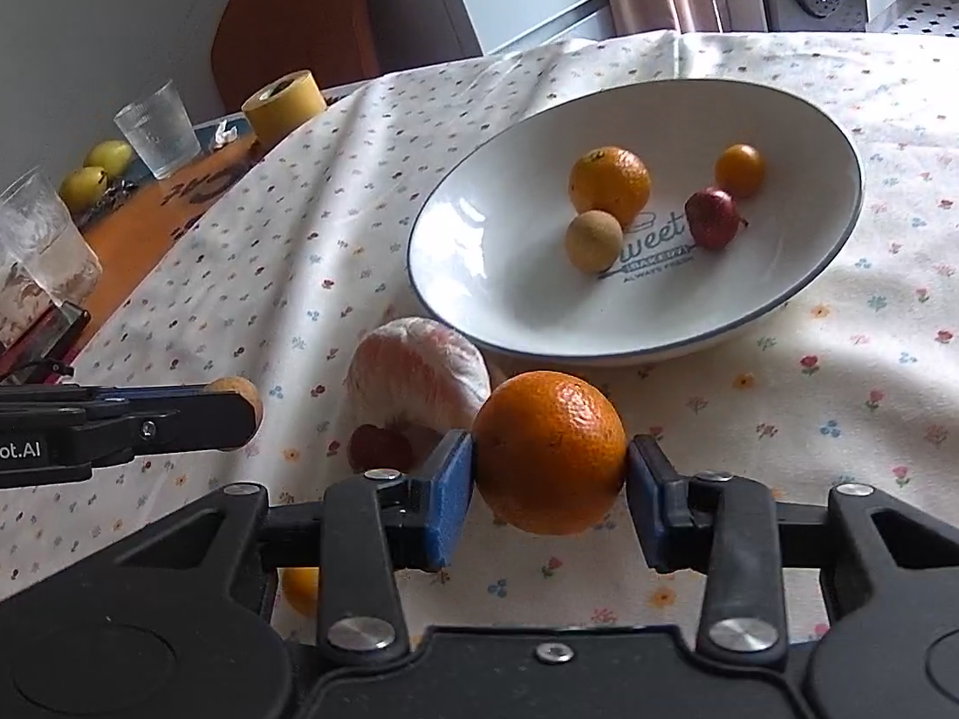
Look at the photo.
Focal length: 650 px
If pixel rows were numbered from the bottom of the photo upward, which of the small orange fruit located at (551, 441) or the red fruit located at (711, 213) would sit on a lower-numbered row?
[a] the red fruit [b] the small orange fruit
[b] the small orange fruit

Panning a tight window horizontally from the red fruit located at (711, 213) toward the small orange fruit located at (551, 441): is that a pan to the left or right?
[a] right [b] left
[b] left

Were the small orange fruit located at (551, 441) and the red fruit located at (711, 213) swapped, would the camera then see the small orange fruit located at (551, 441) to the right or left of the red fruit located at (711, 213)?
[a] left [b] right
[b] right

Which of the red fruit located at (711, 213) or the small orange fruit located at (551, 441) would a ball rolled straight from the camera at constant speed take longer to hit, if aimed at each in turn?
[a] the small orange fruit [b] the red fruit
[b] the red fruit

